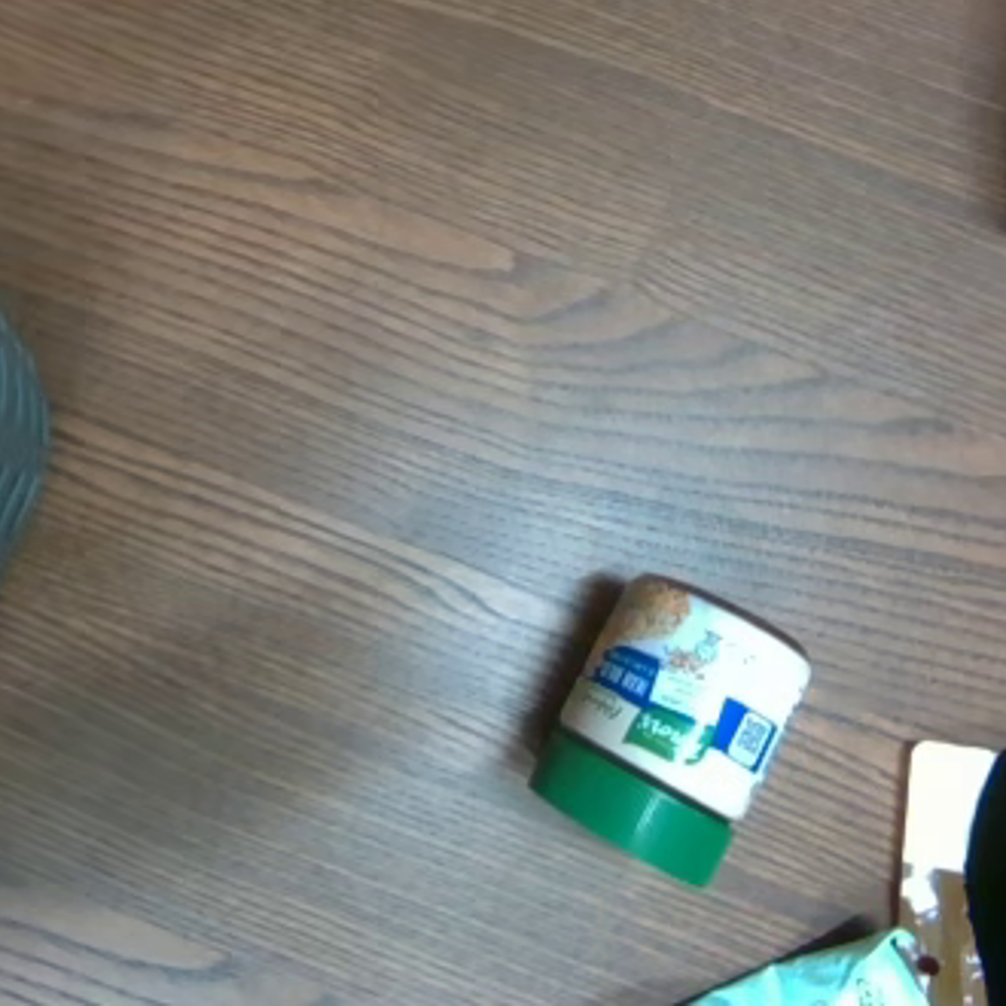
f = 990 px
For the jar, the width is 6.2 centimetres.
The estimated depth of the jar from the camera is 30.6 centimetres.
